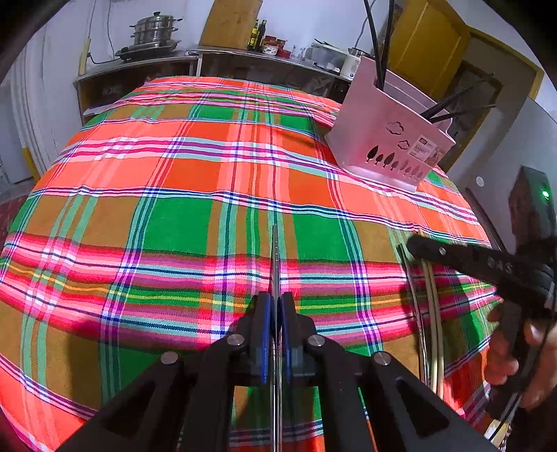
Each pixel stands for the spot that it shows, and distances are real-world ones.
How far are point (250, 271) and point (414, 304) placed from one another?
0.468ft

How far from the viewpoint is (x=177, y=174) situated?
16.1cm

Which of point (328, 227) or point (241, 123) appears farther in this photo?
point (241, 123)

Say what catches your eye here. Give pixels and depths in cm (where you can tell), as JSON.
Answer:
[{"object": "chopsticks", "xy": [433, 313], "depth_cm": 15.0}, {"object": "thin metal utensil", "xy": [274, 257], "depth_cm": 14.5}, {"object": "plaid tablecloth", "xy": [181, 181], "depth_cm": 15.8}, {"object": "pink utensil basket", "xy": [389, 136], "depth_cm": 19.5}, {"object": "yellow door", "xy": [428, 41]}, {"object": "kitchen counter", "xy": [146, 64]}]

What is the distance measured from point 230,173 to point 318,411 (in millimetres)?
190

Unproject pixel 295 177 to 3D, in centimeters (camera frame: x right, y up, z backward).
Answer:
(1.8, 6.3, -19.8)

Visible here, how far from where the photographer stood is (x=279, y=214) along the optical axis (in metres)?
0.167

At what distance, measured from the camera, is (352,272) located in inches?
6.11

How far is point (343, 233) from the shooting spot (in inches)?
6.87

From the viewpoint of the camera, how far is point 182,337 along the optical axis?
97mm

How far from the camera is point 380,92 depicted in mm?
158

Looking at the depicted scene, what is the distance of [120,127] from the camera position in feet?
0.605

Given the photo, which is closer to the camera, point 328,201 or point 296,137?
point 328,201

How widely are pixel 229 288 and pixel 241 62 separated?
5.073 ft

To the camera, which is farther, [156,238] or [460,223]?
[460,223]

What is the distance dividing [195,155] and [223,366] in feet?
0.589

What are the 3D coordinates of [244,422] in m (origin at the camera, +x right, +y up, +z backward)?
(-0.017, -0.093, -0.081)

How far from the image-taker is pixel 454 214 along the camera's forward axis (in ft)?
0.927
